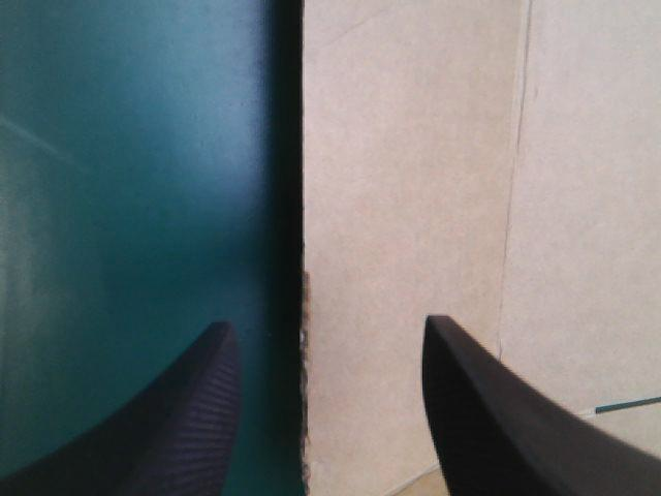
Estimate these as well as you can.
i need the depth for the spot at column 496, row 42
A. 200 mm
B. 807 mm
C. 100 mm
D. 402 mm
A. 200 mm
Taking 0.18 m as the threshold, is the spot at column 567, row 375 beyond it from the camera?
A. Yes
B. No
A. Yes
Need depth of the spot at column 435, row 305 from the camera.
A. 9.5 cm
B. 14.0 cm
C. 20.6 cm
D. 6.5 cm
C. 20.6 cm
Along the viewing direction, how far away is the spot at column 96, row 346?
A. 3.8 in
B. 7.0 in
B. 7.0 in
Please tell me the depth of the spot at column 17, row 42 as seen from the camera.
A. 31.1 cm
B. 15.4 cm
B. 15.4 cm
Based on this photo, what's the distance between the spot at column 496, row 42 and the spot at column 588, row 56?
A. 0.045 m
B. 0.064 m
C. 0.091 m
A. 0.045 m
